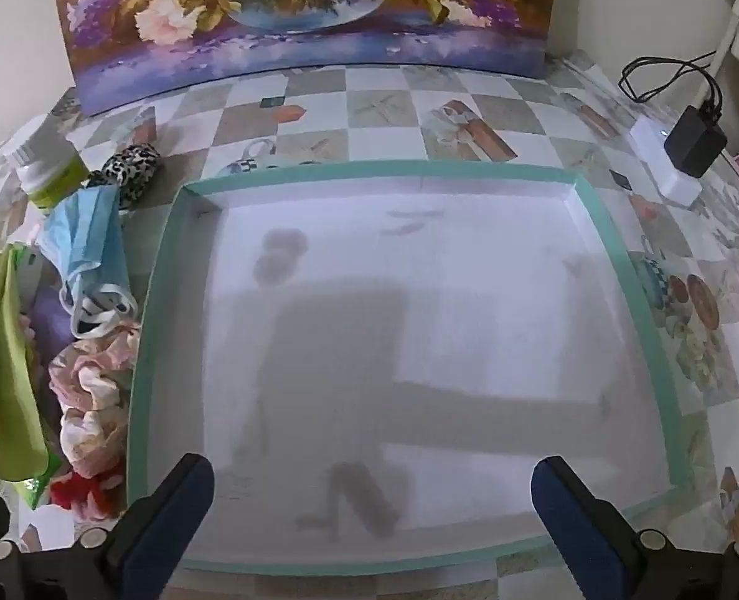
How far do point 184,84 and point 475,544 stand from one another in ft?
1.719

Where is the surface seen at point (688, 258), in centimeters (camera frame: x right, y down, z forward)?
(28.9, -4.8, 25.8)

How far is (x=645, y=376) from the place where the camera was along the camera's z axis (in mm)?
191

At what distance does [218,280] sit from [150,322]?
54 mm

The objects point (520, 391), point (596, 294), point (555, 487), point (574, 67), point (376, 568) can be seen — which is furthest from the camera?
point (574, 67)

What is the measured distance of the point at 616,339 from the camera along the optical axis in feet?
0.692

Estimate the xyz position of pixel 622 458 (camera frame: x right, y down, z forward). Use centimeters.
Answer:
(14.9, 8.8, 17.3)

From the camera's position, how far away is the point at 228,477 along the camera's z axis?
17.1 centimetres

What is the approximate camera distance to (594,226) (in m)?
0.242

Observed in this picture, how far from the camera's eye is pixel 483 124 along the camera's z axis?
317 millimetres

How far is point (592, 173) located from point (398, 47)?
25.3 centimetres

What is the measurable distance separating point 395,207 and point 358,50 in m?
0.253

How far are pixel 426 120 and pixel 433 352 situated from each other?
22.3 cm

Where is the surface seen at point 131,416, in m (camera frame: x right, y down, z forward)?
(-0.120, 0.055, 0.158)

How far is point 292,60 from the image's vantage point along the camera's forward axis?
375 mm

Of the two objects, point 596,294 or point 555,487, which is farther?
point 596,294

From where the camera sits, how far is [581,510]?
0.227 feet

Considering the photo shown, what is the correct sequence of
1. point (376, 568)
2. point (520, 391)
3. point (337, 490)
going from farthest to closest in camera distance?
1. point (520, 391)
2. point (337, 490)
3. point (376, 568)

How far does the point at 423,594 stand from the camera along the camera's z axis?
0.470ft

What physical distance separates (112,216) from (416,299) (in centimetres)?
20.9

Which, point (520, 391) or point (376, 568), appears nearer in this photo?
point (376, 568)

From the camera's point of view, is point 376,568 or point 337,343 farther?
point 337,343

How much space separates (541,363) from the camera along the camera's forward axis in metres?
0.203
